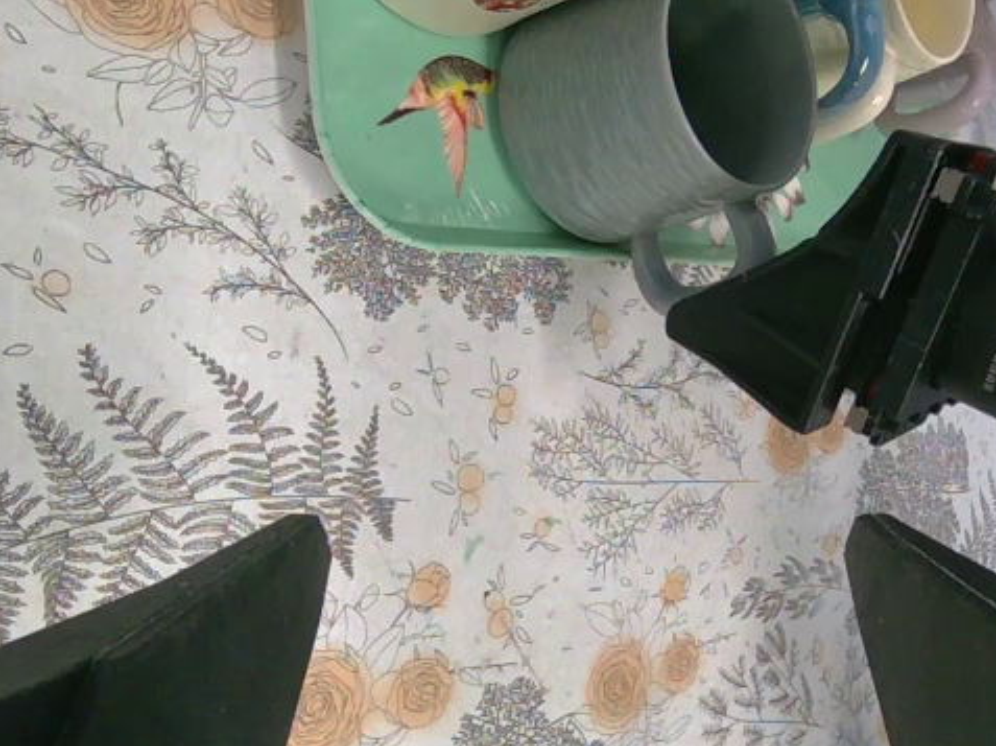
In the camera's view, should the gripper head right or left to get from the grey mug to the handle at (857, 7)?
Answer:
right
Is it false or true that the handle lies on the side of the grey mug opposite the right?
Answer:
false
